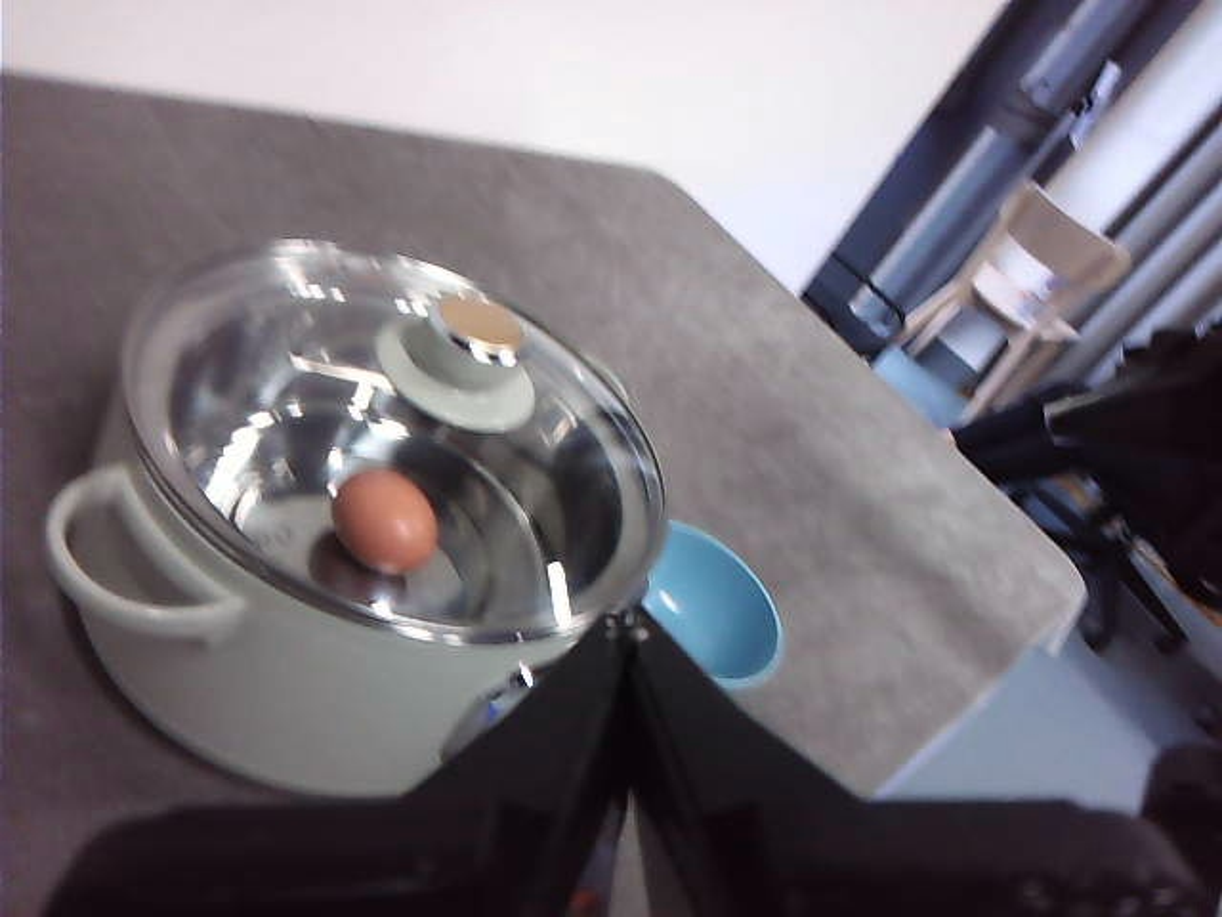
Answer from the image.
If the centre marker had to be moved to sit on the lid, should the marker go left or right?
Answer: left
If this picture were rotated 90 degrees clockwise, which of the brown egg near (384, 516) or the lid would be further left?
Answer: the brown egg
